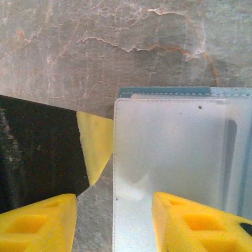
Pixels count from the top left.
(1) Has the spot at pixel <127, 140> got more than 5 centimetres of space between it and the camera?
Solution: Yes
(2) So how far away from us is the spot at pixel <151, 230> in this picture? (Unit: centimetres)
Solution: 11.1
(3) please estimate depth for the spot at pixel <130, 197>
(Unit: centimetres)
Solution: 11.3
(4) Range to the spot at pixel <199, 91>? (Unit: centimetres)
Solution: 10.3
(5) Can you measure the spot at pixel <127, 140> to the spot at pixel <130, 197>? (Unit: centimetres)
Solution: 3.1
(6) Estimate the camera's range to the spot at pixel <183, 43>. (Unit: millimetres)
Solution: 105
